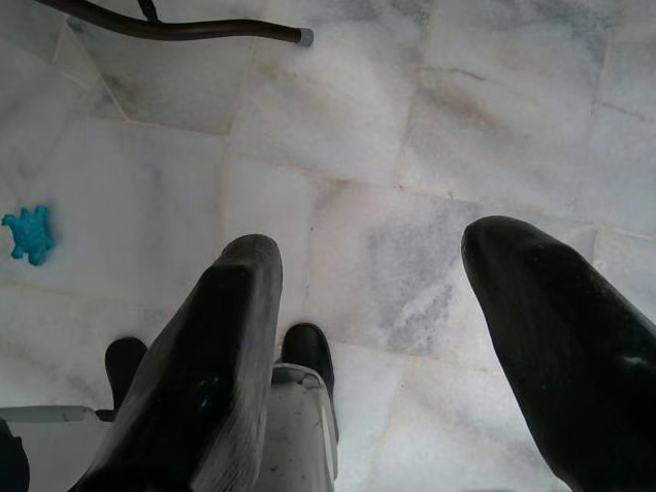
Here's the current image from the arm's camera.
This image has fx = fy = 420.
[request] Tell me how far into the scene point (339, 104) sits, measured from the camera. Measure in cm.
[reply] approximately 66.7 cm
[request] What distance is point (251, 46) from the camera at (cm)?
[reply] approximately 67.7 cm
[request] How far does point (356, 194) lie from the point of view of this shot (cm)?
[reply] approximately 65.6 cm
